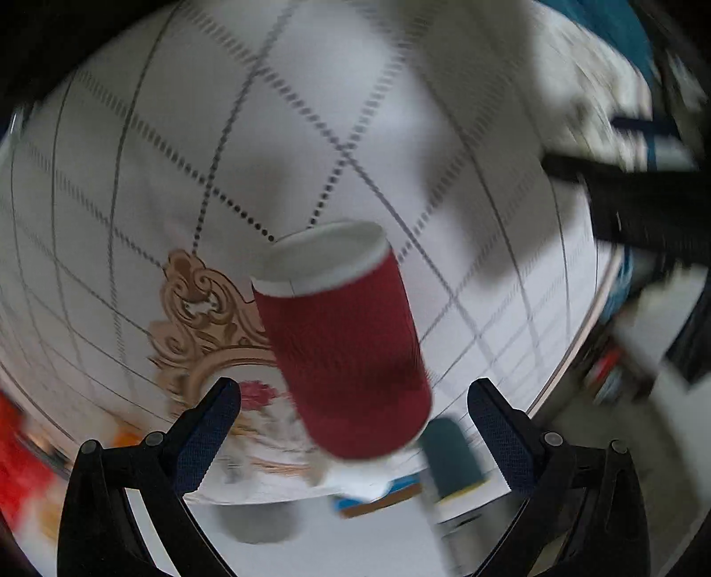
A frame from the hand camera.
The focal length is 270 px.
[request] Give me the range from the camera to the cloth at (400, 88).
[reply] approx. 11.3 centimetres
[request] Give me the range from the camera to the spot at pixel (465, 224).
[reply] approx. 15.9 centimetres
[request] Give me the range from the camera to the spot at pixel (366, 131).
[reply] approx. 12.4 centimetres
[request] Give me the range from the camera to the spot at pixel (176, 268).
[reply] approx. 14.2 centimetres
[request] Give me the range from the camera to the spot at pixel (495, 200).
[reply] approx. 15.4 centimetres
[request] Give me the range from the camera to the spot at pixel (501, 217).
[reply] approx. 16.0 centimetres
